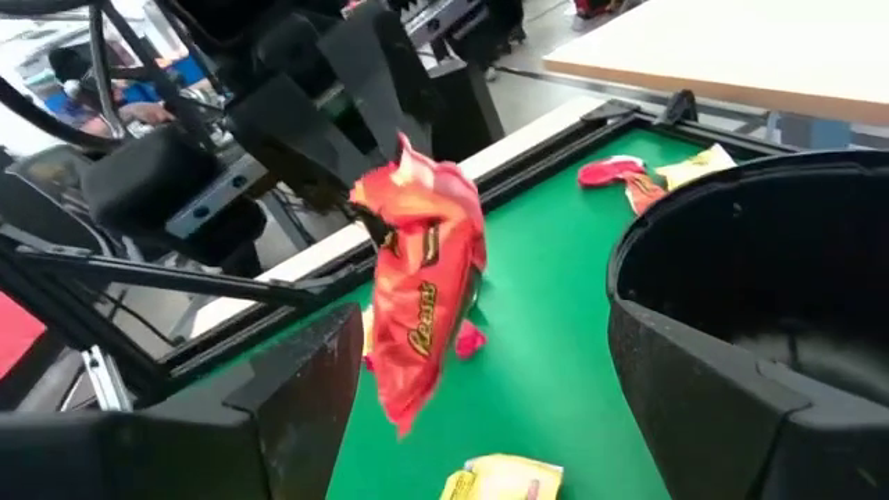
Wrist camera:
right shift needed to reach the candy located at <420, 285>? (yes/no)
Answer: no
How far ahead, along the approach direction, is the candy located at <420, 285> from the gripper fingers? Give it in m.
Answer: About 0.015 m along the axis.
